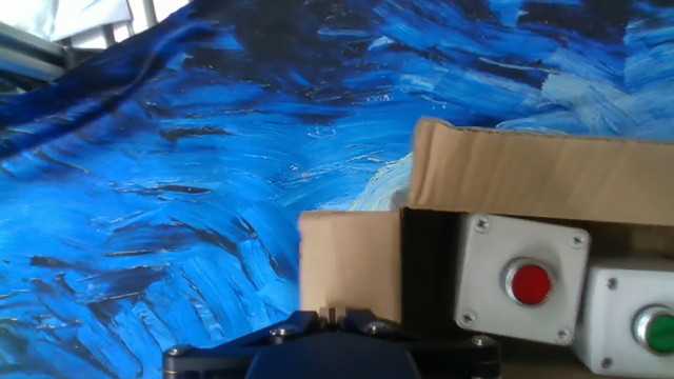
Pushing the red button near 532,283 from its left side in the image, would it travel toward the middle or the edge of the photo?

the edge

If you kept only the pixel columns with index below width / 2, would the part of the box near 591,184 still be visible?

no

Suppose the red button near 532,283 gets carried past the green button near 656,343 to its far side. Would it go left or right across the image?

right

